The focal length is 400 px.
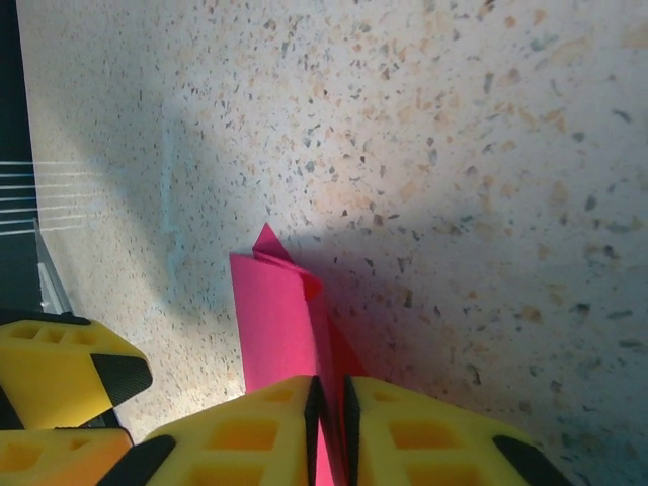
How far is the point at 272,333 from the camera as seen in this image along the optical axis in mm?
132

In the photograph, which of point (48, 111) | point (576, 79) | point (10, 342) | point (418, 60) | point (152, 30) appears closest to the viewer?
point (576, 79)

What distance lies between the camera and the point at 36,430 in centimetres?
12.3

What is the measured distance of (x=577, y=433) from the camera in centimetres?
7.2

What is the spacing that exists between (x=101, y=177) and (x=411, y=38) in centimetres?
27.2

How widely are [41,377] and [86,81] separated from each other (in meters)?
0.215

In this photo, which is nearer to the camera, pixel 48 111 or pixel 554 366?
pixel 554 366

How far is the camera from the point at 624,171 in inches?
2.42

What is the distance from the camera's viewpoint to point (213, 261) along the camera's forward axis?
0.172m

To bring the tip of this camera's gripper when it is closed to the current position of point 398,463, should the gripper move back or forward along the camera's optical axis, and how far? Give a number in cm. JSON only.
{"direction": "back", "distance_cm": 3.8}

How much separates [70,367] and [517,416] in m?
0.167

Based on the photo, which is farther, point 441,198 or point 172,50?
point 172,50

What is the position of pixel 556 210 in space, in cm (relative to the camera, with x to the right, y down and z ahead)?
(4.1, -0.7, 6.9)

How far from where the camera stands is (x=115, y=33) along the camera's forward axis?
22.1 centimetres

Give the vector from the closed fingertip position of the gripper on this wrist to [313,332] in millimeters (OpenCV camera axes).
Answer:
(-5, -12, 11)

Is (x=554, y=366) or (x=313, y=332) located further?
(x=313, y=332)

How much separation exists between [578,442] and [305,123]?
0.099m

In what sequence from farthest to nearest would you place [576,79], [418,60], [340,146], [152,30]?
[152,30] → [340,146] → [418,60] → [576,79]

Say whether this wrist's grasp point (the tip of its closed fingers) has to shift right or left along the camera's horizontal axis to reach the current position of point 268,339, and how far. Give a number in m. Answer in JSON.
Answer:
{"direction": "left", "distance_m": 0.021}

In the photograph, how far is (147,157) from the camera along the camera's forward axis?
0.696 feet

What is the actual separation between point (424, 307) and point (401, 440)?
0.033 meters

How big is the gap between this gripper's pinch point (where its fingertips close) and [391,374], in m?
0.019

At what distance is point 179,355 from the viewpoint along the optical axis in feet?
0.721

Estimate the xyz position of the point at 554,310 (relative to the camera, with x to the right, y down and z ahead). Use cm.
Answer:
(4.2, 1.2, 7.2)

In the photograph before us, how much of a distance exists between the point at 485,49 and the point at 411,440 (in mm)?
73

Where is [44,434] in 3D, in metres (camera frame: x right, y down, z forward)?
(-0.088, 0.059, 0.123)

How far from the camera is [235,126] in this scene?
14.2 cm
